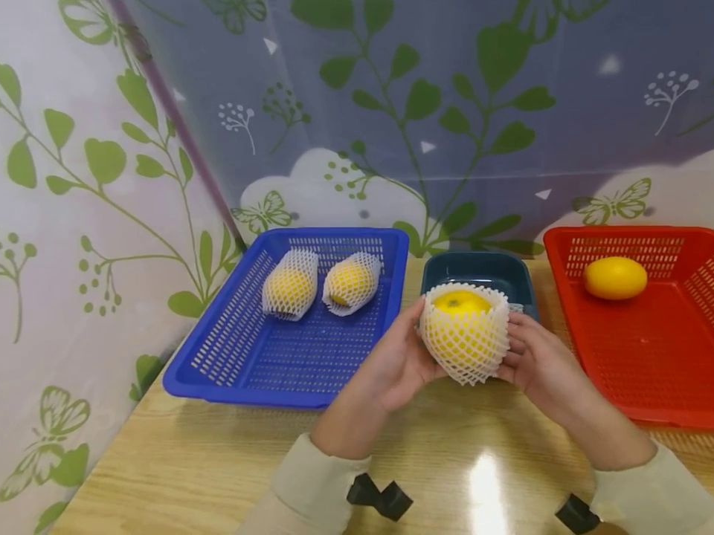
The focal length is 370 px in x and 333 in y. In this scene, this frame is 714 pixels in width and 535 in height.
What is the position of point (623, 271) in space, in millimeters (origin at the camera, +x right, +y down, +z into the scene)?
(402, 6, 523)

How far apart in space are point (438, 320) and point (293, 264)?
0.360 metres

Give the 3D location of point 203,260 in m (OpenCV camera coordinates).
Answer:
(-0.267, -0.013, 0.697)

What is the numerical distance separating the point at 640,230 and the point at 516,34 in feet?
1.248

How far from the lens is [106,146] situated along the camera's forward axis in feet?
1.730

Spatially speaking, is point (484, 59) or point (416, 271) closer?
point (484, 59)

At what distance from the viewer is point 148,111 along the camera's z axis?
584mm

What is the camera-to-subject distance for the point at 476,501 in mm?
390

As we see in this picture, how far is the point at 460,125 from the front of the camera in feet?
1.737

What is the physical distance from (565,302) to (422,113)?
1.159 feet

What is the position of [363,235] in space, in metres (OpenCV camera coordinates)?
(0.013, -0.063, 0.665)

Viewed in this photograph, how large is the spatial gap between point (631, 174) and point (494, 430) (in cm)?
46.0

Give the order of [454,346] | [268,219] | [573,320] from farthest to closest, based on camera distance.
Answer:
1. [268,219]
2. [573,320]
3. [454,346]

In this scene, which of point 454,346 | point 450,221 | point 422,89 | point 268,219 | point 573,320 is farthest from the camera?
point 268,219

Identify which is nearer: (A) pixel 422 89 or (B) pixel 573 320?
(B) pixel 573 320

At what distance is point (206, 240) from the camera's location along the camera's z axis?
70.4 centimetres

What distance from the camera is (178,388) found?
461 mm

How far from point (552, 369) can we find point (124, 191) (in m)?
0.587

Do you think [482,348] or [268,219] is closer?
[482,348]

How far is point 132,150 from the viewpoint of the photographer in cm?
55.8

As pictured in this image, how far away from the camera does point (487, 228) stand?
0.643 meters

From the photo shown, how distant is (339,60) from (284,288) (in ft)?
1.210

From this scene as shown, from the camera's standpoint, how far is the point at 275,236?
27.02 inches
